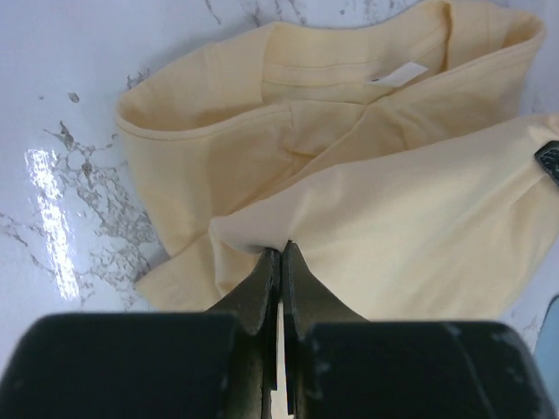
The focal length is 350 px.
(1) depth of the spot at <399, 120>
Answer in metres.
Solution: In camera coordinates, the spot at <399, 120> has a depth of 0.232 metres.
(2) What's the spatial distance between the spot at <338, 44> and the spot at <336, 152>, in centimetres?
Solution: distance from the spot at <338, 44> to the spot at <336, 152> is roughly 6.5 centimetres
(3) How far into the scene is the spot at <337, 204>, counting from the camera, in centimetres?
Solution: The spot at <337, 204> is at a depth of 16.0 centimetres.
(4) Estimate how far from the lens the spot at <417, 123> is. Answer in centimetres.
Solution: The estimated depth of the spot at <417, 123> from the camera is 23.4 centimetres.
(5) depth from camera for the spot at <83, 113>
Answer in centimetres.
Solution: The depth of the spot at <83, 113> is 17.2 centimetres.
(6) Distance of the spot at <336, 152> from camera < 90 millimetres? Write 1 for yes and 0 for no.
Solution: 0
